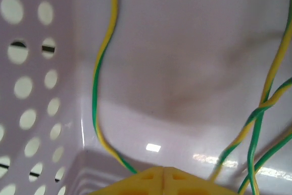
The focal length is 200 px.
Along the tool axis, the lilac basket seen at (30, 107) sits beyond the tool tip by 11 millimetres.
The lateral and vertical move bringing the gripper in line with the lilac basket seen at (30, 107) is 61 millimetres to the left and 30 millimetres up.
